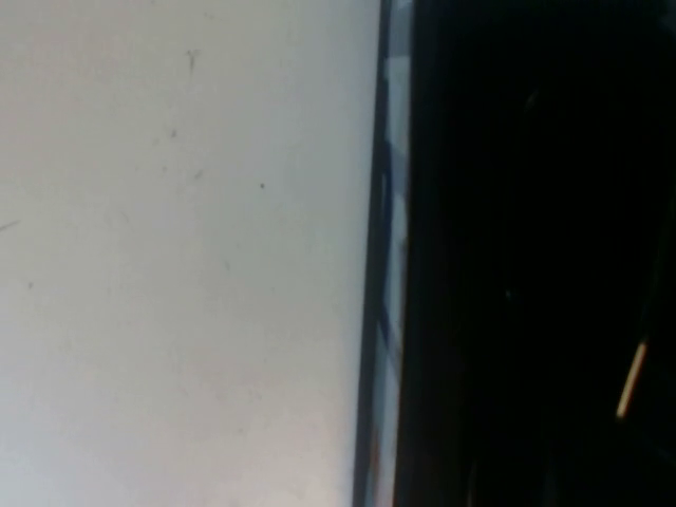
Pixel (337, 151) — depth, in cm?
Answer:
about 13.5 centimetres
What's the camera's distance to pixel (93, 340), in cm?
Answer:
about 14.4 centimetres
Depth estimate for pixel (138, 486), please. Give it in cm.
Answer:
about 15.4 centimetres
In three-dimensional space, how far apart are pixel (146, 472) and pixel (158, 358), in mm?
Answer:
about 30 millimetres
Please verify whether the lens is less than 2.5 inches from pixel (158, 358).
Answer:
nope
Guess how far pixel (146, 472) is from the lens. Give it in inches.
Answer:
about 6.0 inches
